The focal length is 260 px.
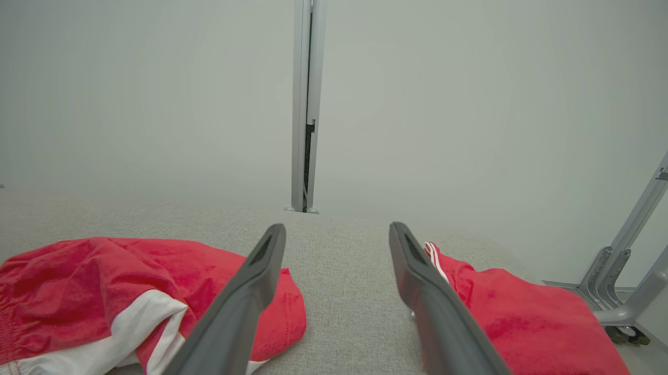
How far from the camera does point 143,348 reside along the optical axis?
172 mm

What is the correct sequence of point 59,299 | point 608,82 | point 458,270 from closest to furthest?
point 59,299 → point 458,270 → point 608,82

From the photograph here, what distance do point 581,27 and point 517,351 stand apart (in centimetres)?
71.8

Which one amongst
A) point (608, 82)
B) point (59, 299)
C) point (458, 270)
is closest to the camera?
point (59, 299)

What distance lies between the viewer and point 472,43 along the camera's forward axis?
0.581 metres

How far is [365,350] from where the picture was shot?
21.5 centimetres

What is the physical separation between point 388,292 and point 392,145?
1.569 ft

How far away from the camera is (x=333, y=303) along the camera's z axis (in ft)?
0.852

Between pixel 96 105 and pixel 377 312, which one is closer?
pixel 377 312

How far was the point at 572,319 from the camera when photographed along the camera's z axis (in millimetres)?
252

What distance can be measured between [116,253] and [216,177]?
569mm

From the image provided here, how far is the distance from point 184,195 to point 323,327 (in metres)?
0.693

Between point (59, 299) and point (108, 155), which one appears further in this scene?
point (108, 155)

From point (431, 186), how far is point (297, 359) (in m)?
0.614

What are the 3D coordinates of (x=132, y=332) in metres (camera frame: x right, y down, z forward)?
(-0.137, 0.099, 0.168)

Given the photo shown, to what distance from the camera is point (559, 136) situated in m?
0.633

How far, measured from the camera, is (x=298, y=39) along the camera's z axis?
615 millimetres

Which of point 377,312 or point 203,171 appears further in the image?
point 203,171

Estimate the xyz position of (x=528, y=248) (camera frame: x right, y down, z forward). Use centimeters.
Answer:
(58.9, 18.7, 76.5)

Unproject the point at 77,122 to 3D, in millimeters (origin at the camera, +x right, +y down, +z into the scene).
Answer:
(-727, -182, 693)

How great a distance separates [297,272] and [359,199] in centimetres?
47.5

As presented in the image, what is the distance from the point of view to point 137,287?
181mm

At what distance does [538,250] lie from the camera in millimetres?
766
